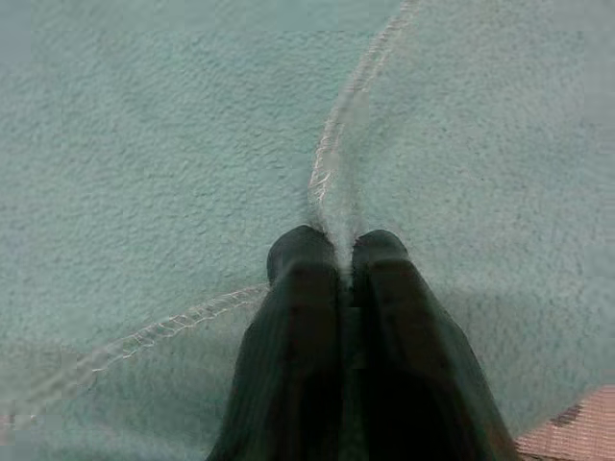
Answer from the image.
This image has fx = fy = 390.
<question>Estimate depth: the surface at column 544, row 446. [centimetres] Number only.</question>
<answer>9.3</answer>
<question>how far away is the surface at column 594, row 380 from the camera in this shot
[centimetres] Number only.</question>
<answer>9.0</answer>
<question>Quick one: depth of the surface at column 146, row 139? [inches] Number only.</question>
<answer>4.0</answer>
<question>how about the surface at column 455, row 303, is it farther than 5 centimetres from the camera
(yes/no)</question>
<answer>yes</answer>
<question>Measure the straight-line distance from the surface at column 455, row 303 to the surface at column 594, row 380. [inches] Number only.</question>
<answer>1.4</answer>
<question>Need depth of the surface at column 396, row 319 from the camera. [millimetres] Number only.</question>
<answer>63</answer>
